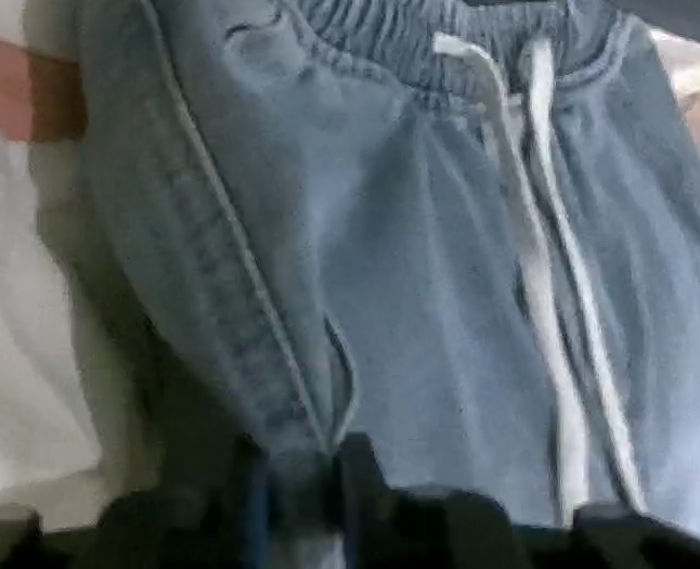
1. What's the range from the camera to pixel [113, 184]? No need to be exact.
roughly 6 in
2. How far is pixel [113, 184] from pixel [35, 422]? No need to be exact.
roughly 2 in
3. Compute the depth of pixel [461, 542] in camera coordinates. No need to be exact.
roughly 3 in
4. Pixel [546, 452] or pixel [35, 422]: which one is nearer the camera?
pixel [35, 422]
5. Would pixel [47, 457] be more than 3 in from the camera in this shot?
yes
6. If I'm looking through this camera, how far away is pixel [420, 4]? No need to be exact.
roughly 11 in
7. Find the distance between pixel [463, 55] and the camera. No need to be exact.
roughly 12 in
